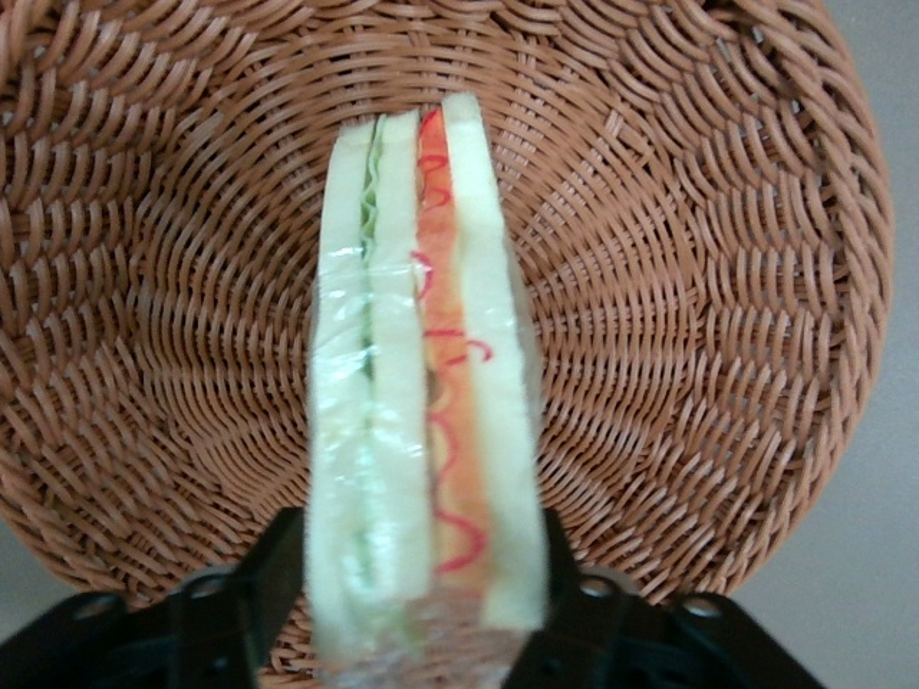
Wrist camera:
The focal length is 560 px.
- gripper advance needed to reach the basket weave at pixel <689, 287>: 6cm
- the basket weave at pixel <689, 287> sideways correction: Right by 10cm
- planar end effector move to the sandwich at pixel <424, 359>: Right by 0cm, up by 6cm
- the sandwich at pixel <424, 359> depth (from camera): 13cm
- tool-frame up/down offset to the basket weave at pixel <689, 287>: Up by 7cm
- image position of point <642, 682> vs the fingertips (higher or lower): Lower
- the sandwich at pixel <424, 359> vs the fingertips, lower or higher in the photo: Higher
